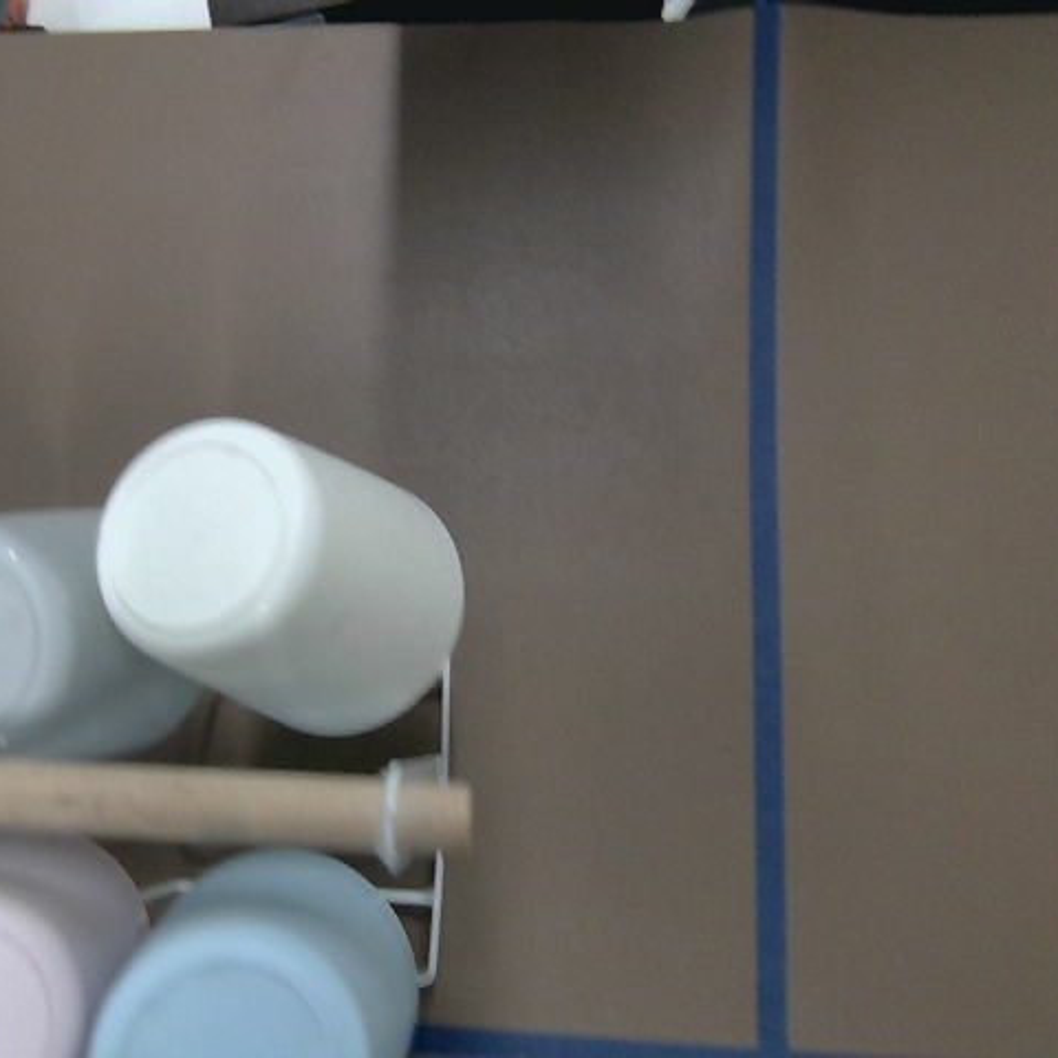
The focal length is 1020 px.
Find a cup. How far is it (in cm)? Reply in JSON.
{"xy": [270, 567], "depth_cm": 22.4}
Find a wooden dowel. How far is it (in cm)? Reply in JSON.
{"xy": [150, 803], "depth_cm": 20.0}
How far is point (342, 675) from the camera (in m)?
0.248
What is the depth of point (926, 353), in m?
0.383
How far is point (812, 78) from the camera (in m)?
0.411
